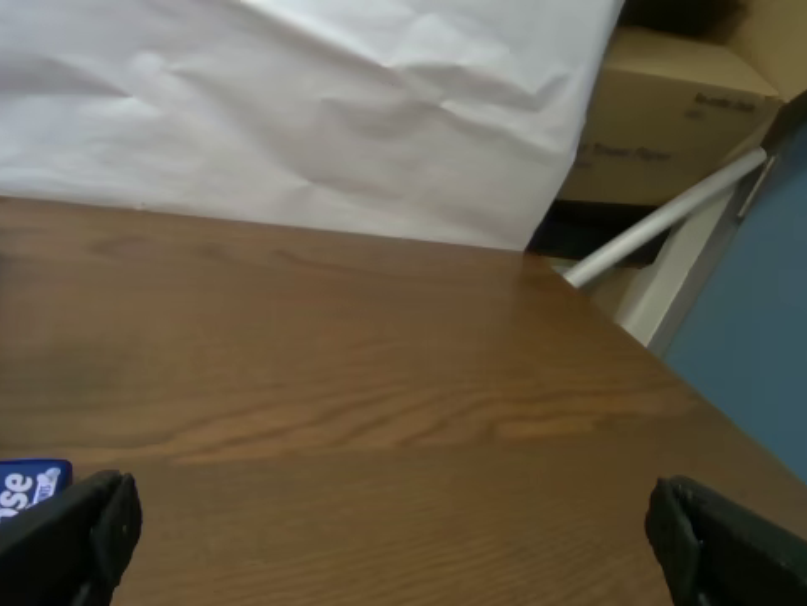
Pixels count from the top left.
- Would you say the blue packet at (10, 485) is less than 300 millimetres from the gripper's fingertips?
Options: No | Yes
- Yes
